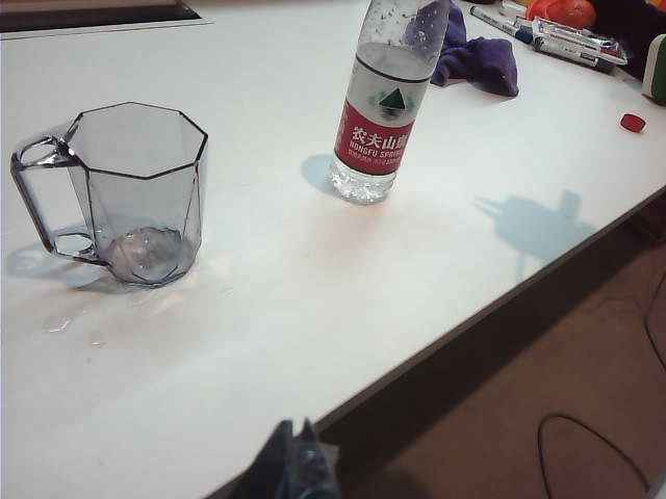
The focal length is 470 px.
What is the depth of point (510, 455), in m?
1.063
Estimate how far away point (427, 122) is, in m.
0.591
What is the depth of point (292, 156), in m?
0.481
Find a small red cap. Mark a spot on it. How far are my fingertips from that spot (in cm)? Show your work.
Where the fingertips would meet: at (295, 439), depth ≈ 9.5 cm
Small red cap: at (632, 124), depth ≈ 69.6 cm
Forward = object depth - fingertip depth = 69.6 - 9.5 = 60.1 cm
Right of the fingertips ≈ 43.5 cm
Down from the fingertips ≈ -22.4 cm
Total distance = sqrt(forward^2 + right^2 + down^2) = sqrt(60.1^2 + 43.5^2 + (-22.4)^2) = 77.5 cm
